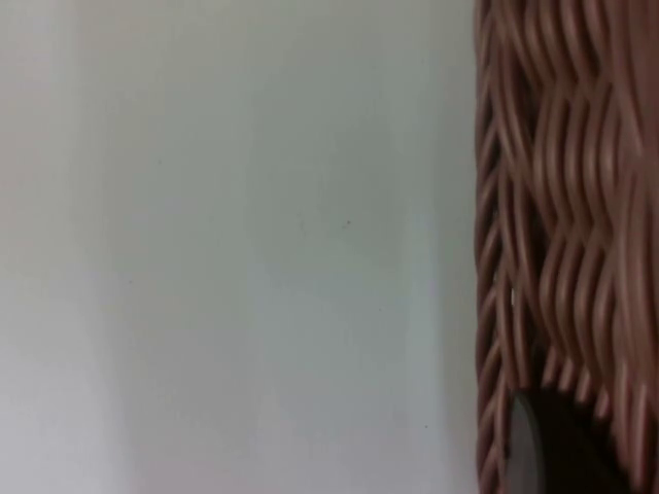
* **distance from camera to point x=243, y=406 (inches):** 9
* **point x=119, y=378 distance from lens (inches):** 9
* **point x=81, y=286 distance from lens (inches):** 8
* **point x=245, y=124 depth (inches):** 9
